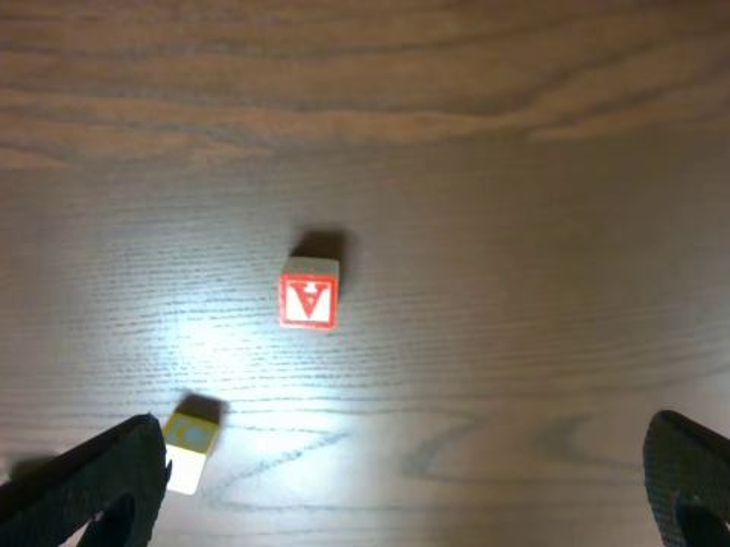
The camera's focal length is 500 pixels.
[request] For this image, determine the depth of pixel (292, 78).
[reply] 25.5 cm
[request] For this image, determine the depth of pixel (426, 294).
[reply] 29.3 cm
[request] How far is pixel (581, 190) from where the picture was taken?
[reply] 27.3 cm
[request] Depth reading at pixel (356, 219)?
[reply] 27.8 cm
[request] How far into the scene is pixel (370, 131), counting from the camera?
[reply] 26.3 cm
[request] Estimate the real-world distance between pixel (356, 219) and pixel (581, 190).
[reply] 12.9 cm
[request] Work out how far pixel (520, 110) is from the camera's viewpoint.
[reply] 25.9 cm
